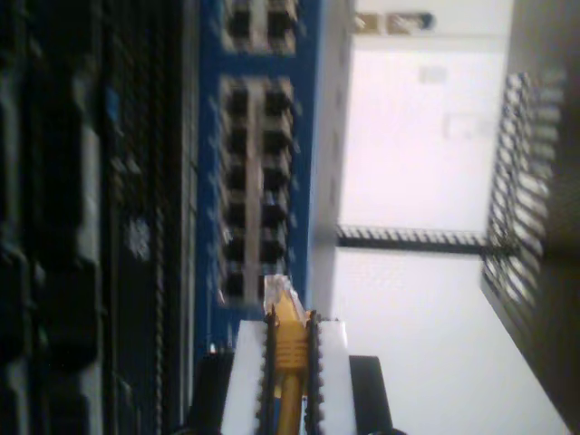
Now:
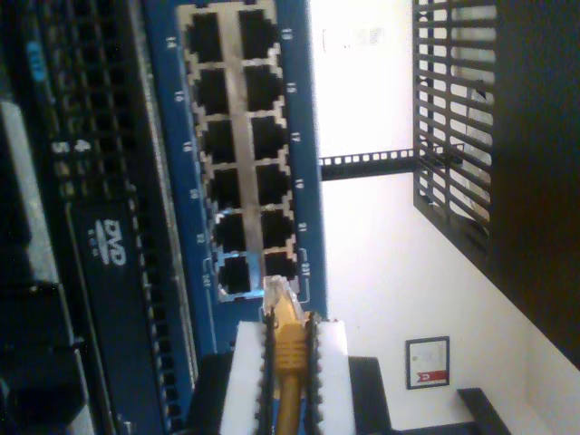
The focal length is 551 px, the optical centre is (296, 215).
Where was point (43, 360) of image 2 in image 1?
[77, 319]
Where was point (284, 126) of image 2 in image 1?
[288, 177]
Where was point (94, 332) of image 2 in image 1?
[117, 306]
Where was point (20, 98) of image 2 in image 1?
[96, 126]
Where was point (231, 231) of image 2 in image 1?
[235, 249]
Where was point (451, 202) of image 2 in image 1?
[509, 287]
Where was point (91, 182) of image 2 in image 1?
[136, 194]
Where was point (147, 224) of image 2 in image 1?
[172, 230]
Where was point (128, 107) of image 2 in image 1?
[171, 144]
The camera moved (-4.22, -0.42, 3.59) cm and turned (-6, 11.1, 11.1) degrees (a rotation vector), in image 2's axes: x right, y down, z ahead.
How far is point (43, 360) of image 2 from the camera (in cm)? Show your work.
Match in image 1: (77, 319)
Lens distortion: small
Corrected for the turn = (77, 319) rotated by (6, -11.1, -11.1) degrees = (-31, 322)
Disparity in x = -31 - 43 = -74 px
Pixels from centre = -31 - 296 = -327 px
Depth = (focal length * move right - pixels from centre * move ahead) / disparity = (551 * (-4.22) - (-327) * 3.59) / (-74) = (-2325.22 - (-1173.93)) / (-74) = -1151.29 / (-74) = 15.6 cm
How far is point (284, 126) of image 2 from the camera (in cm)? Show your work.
Match in image 1: (288, 177)
Lens distortion: small
Corrected for the turn = (288, 177) rotated by (6, -11.1, -11.1) degrees = (166, 130)
Disparity in x = 166 - 284 = -118 px
Pixels from centre = 166 - 296 = -130 px
Depth = (focal length * move right - pixels from centre * move ahead) / disparity = (551 * (-4.22) - (-130) * 3.59) / (-118) = (-2325.22 - (-466.7)) / (-118) = -1858.52 / (-118) = 15.8 cm
